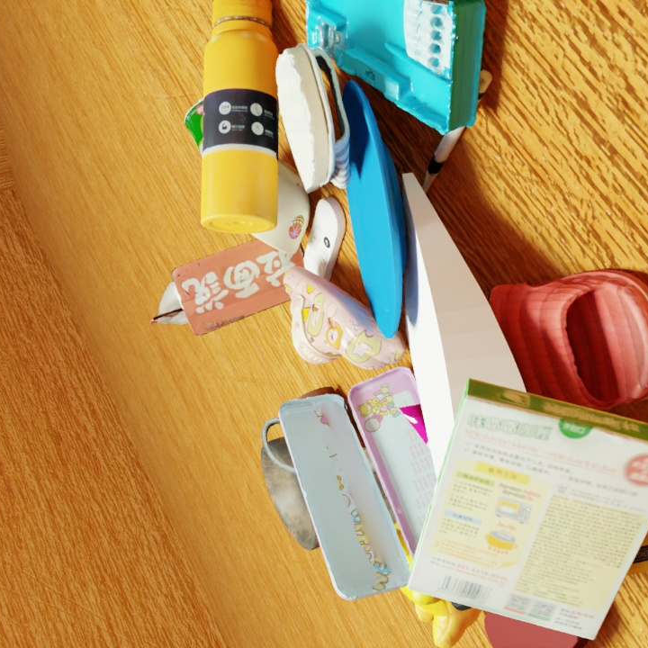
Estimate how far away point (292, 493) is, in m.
1.129
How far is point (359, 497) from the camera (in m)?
0.759
